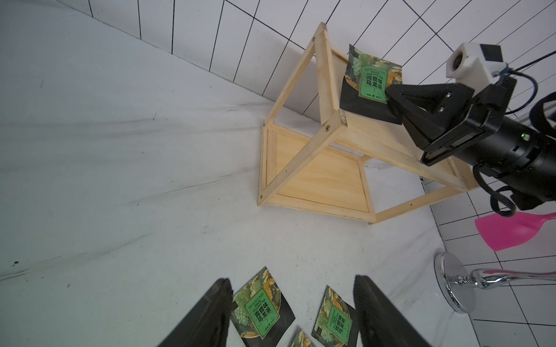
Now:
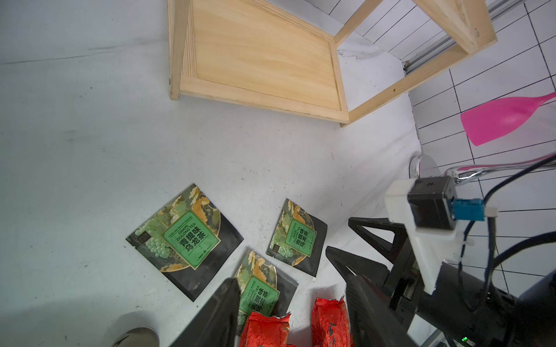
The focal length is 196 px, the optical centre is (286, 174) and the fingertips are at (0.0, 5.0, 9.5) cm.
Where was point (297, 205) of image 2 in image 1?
[335, 292]
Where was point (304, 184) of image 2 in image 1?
[341, 273]
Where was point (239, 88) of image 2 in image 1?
[299, 199]
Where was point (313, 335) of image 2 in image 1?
out of view
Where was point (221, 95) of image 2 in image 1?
[288, 204]
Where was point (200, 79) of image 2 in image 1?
[277, 194]
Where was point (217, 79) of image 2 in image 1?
[286, 193]
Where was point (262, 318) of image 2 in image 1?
out of view
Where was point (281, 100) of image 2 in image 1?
[326, 206]
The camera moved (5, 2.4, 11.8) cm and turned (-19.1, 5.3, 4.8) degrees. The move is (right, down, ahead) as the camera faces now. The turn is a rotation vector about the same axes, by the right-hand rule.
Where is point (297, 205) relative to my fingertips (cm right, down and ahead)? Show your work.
Same point in image 1: (335, 292)
Lens distortion: small
Corrected for the turn = (335, 292) rotated by (19.1, -5.3, -4.8) degrees = (317, 211)
Disparity in x = 317 - 297 = 20 px
Pixels from centre = 317 - 286 = 31 px
Depth = (focal length × move right - pixels from centre × move ahead) / disparity = (196 × 5 - 31 × 11.8) / 20 = (980 - 365.8) / 20 = 614.2 / 20 = 30.7 cm
Right of the camera ≈ 1.6 cm
Down from the camera ≈ 4.6 cm
From the fingertips = (right, down, depth) - fingertips = (1.6, 4.6, 30.7) - (0.0, 5.0, 9.5) = (1.6, -0.4, 21.2) cm
Is that point where the fingertips would close? no
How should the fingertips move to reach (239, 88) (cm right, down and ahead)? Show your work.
Same point in image 1: (299, 199)
Lens distortion: small, but non-square pixels can throw off triangulation
Estimated depth ≈ 26.0 cm
Right of the camera ≈ -6.3 cm
Down from the camera ≈ -10.7 cm
From the fingertips = (right, down, depth) - fingertips = (-6.3, -10.7, 26.0) - (0.0, 5.0, 9.5) = (-6.3, -15.7, 16.5) cm
Is that point where the fingertips would close? no
